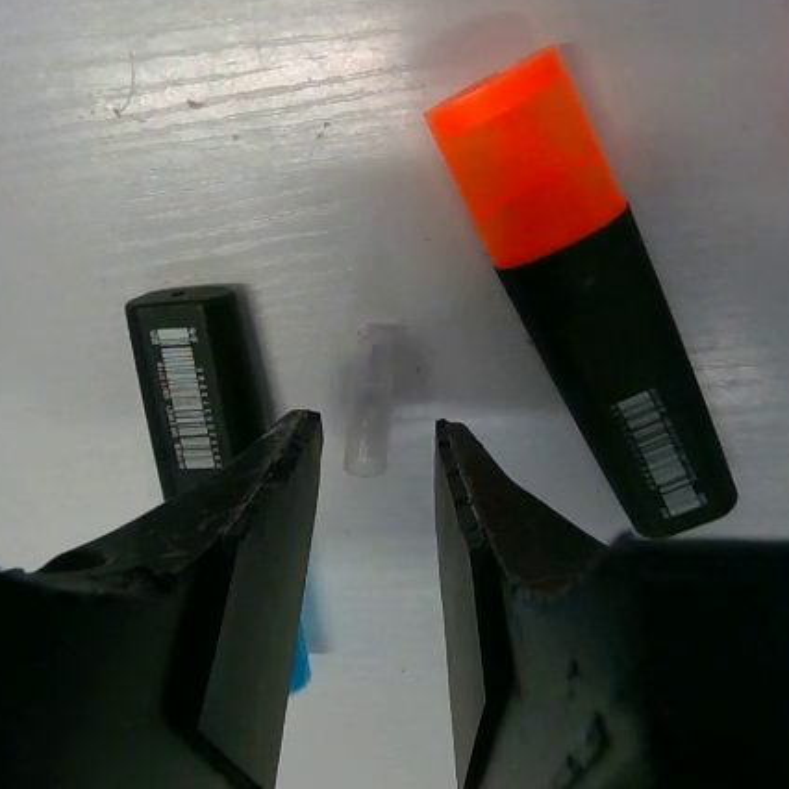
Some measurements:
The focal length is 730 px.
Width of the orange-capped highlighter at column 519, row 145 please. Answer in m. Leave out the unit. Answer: 0.027
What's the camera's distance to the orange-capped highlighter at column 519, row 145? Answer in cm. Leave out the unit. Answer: 12.8
